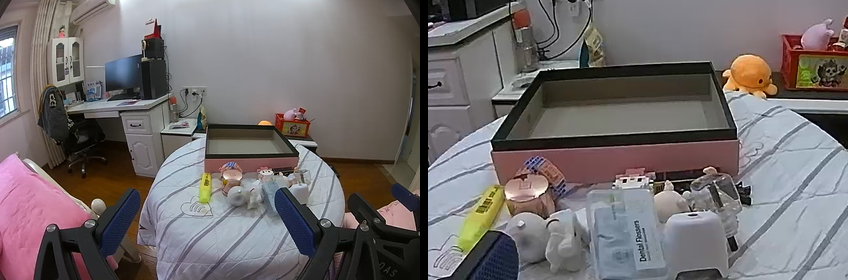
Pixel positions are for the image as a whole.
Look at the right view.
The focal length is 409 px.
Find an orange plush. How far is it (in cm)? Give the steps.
Pixel: (750, 75)
Edges: (724, 71), (771, 79)
Size in the image = √((771 - 724)² + (79 - 71)²) = 48 px
Physical size ≈ 17.0 cm
Distance from the camera = focal length · physical size / size in the image = 409 · 17.0 / 48 = 144.9 cm
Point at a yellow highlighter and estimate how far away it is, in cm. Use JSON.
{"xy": [478, 218], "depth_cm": 36.2}
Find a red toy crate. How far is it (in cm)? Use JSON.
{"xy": [825, 64], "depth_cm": 142.2}
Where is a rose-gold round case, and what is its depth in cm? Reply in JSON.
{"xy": [529, 187], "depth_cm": 35.5}
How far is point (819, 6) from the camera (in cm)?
153.8
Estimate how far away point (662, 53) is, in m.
1.670
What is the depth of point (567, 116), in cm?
59.7
